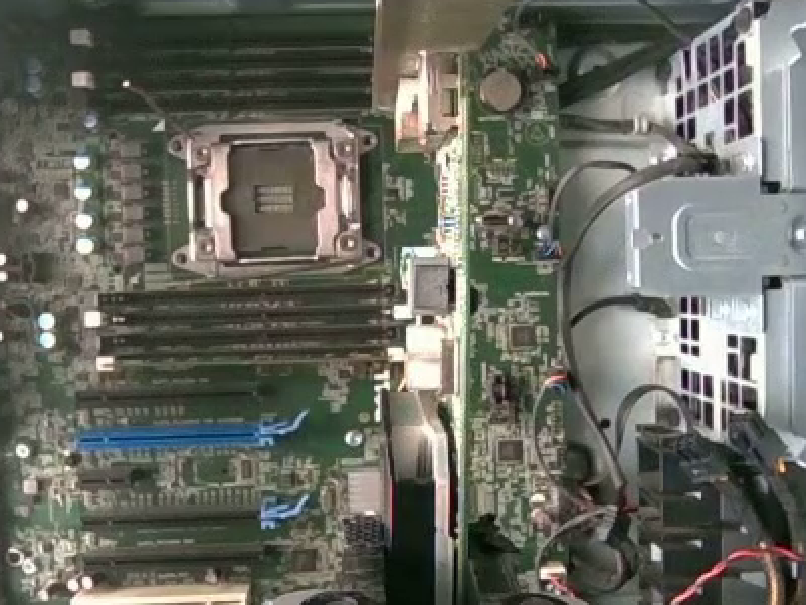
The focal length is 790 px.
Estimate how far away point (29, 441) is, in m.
0.393
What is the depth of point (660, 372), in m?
0.417
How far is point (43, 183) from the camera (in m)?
0.389
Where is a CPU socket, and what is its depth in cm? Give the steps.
Location: (276, 206)
Endpoints: (188, 201), (359, 196)
Size in the image = √((359 - 188)² + (201 - 196)²) = 171 px
Physical size ≈ 8.4 cm
Depth = focal length × physical size / size in the image = 790 × 8.4 / 171 = 38.8 cm
